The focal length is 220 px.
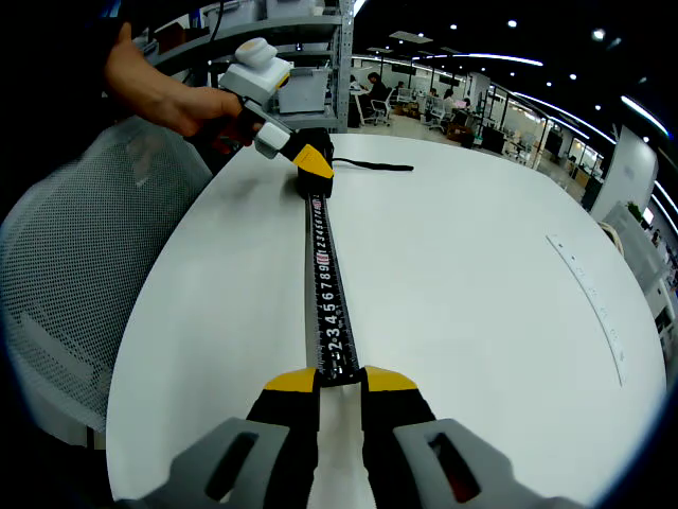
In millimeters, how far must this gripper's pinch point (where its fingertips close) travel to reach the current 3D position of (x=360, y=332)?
35

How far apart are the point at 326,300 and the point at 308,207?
139mm

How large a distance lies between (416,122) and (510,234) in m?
5.630

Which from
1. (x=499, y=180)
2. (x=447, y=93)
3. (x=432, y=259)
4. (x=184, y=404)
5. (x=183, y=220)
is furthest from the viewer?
(x=447, y=93)

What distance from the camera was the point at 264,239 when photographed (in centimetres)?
22.5

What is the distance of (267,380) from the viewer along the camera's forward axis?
0.127 metres

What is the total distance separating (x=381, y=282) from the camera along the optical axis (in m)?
0.191

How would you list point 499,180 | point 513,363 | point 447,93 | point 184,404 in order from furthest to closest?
point 447,93
point 499,180
point 513,363
point 184,404

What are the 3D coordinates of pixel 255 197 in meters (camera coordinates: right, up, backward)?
(-0.122, 0.090, -0.286)

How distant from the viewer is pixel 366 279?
0.193 metres

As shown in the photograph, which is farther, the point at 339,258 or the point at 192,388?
the point at 339,258

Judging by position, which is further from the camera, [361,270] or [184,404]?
[361,270]

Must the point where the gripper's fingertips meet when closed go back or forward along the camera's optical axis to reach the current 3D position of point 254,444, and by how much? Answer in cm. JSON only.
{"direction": "back", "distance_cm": 8.0}

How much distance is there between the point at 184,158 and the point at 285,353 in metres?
0.374

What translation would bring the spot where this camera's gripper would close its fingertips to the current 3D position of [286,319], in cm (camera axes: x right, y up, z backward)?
(-4.7, 1.9, -3.6)

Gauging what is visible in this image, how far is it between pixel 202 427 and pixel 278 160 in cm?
42.5

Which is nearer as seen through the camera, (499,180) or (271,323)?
(271,323)

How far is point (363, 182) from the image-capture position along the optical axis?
1.070 feet

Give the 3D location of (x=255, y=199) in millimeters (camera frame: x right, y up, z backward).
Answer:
(-120, 86, -283)

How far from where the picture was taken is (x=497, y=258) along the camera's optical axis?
22.3 cm

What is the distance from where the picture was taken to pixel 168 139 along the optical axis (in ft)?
0.817

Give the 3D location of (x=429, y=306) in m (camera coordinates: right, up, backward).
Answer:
(0.072, -0.037, -0.174)

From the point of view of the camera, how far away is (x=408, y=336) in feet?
0.510

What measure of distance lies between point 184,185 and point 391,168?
367mm

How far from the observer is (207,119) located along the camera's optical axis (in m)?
0.197

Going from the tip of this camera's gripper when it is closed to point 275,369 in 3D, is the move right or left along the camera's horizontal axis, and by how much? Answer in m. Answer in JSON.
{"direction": "left", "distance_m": 0.049}

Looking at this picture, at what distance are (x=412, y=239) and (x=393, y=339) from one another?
0.402ft
